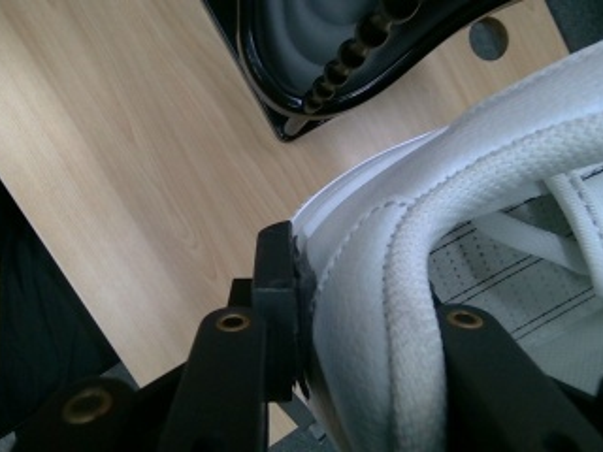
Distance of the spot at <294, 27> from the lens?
~12.5 inches
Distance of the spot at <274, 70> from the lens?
~12.6 inches
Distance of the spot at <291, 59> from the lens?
~12.6 inches
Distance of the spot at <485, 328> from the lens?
~2.8 inches
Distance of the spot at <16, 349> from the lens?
~17.1 inches
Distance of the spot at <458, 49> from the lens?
~18.2 inches
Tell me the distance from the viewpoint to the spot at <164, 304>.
~15.8 inches
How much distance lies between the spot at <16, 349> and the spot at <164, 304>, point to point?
~7.5 inches
